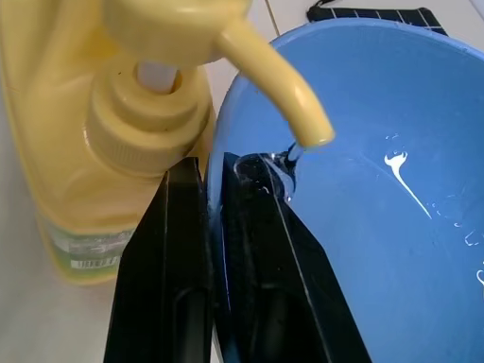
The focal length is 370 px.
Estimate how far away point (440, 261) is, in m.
0.140
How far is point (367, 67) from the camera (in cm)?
12.6
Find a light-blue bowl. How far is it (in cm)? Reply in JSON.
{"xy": [386, 192], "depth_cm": 14.7}
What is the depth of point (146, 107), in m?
0.091
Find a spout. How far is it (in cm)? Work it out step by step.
Location: (283, 89)
Opposite edges: (228, 26), (328, 141)
Apparent size = sqrt((328 - 228)^2 + (141 - 26)^2) = 152 px
True size ≈ 2.8 cm
Depth = focal length * true size / apparent size = 370 * 2.8 / 152 = 6.8 cm
